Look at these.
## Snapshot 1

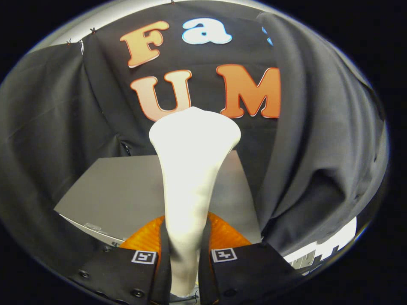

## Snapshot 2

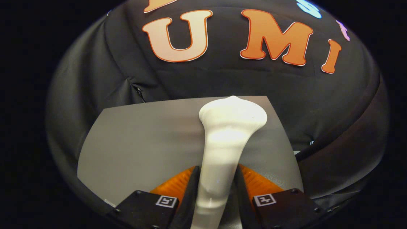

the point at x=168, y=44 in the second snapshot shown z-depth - 51.1 centimetres
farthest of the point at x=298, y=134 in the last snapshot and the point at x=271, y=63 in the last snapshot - the point at x=298, y=134 in the last snapshot
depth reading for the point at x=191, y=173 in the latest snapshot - 11.8 centimetres
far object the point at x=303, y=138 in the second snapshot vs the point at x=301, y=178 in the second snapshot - the point at x=303, y=138 in the second snapshot
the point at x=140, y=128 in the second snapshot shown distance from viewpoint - 21.7 centimetres
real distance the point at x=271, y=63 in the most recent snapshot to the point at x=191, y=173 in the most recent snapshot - 58.4 centimetres
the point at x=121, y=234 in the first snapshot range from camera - 18.4 centimetres
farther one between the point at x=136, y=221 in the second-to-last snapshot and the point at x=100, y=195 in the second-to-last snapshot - the point at x=100, y=195 in the second-to-last snapshot
